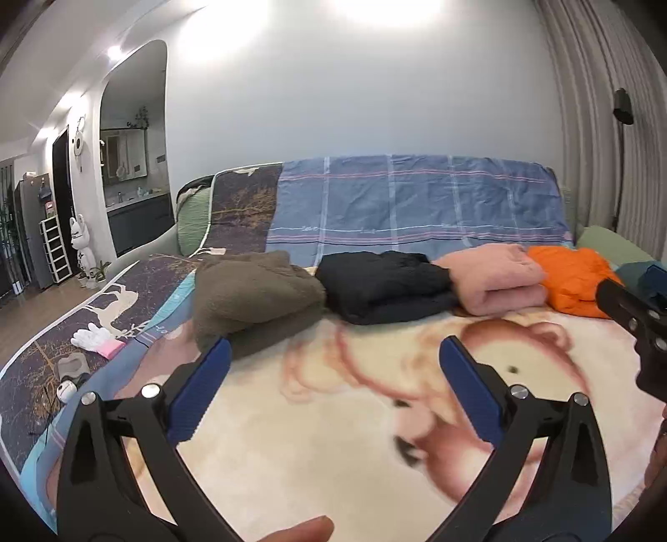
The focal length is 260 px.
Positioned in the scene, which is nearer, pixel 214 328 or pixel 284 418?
pixel 284 418

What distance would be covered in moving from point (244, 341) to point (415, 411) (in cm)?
30.3

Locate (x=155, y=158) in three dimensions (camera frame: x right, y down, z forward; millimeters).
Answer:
(-2463, -1512, 2779)

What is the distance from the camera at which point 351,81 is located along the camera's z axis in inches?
43.13

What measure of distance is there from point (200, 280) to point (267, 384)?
0.975 feet

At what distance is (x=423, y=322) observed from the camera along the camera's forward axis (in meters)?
0.441

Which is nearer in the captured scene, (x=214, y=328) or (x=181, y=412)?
(x=181, y=412)

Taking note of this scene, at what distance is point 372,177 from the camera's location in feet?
3.649

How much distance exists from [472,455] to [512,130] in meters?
1.527

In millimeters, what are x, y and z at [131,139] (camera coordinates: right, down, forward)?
(-2722, -1725, 2404)

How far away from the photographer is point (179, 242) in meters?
1.314

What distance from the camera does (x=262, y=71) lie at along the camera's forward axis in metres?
1.131

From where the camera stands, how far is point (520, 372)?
0.935 ft

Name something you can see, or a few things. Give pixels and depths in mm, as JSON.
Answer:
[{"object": "folded brown fleece garment", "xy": [254, 292], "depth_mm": 418}]

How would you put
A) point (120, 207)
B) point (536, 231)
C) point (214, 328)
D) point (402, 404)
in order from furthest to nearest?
point (120, 207), point (536, 231), point (214, 328), point (402, 404)

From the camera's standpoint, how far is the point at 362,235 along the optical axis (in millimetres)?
1063

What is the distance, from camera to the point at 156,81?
7.055ft

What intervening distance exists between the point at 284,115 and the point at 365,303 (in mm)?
1205
